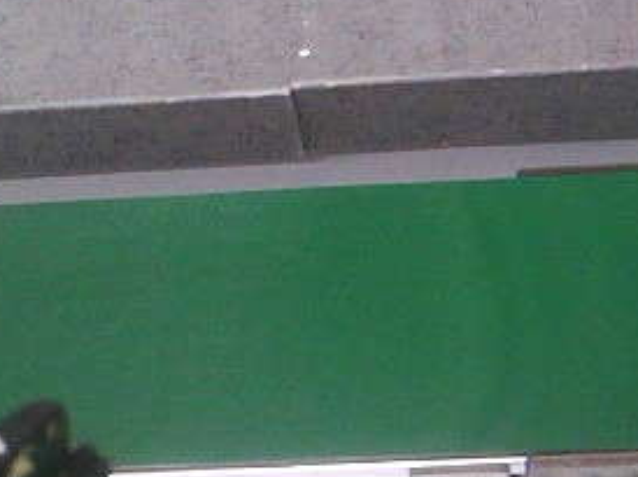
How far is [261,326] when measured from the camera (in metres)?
0.447

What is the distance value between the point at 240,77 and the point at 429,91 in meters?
0.090

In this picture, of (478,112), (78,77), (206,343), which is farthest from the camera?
(78,77)

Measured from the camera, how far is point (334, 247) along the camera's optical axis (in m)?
0.474

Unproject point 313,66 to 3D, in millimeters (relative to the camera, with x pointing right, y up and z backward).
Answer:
(-3, 81, -540)

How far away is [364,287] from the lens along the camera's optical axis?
1.490ft

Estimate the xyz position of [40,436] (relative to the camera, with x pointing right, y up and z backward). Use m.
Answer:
(-0.024, -0.017, -0.107)

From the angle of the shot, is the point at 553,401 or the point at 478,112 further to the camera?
the point at 478,112

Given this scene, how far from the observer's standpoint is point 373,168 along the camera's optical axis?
1.808 ft

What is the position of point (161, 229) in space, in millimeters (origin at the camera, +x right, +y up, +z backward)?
(-66, 4, -500)

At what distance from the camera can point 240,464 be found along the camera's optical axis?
0.399m

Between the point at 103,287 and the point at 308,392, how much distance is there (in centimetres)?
10.8

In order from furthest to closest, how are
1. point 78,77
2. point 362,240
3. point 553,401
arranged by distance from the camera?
point 78,77
point 362,240
point 553,401

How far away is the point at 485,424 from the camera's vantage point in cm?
39.4

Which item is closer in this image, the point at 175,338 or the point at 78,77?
the point at 175,338

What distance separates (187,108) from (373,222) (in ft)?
0.377

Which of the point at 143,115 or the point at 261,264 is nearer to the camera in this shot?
the point at 261,264

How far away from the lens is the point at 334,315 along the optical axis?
44.6 cm

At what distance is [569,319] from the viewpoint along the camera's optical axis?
0.424m

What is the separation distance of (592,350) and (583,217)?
72 millimetres

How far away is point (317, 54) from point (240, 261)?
0.409 feet

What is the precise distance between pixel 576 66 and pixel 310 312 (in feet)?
0.553

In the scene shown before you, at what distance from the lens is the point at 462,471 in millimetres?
385
